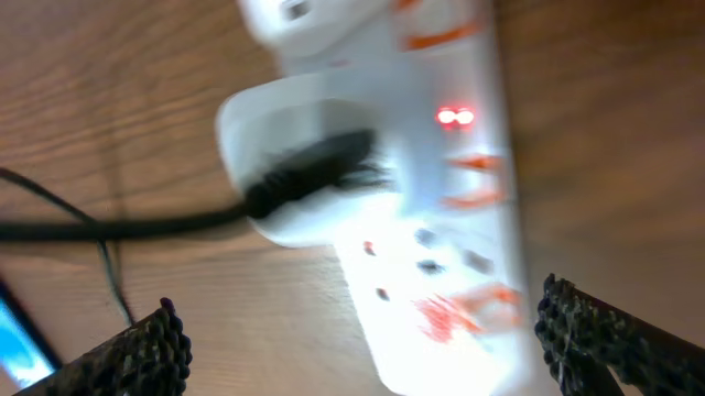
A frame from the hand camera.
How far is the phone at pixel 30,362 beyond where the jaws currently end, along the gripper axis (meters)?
0.147 meters.

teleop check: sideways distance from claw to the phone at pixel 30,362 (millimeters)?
Left by 279 millimeters.

